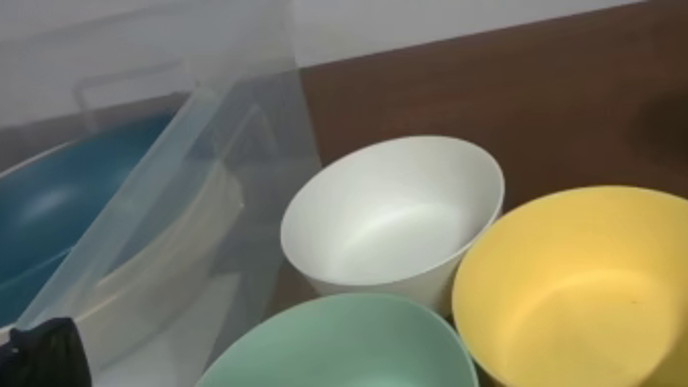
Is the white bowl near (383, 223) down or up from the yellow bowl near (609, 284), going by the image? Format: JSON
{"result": "up"}
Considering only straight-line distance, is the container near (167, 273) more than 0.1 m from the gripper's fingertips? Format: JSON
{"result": true}
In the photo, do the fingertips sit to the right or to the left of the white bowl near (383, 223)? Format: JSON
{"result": "right"}
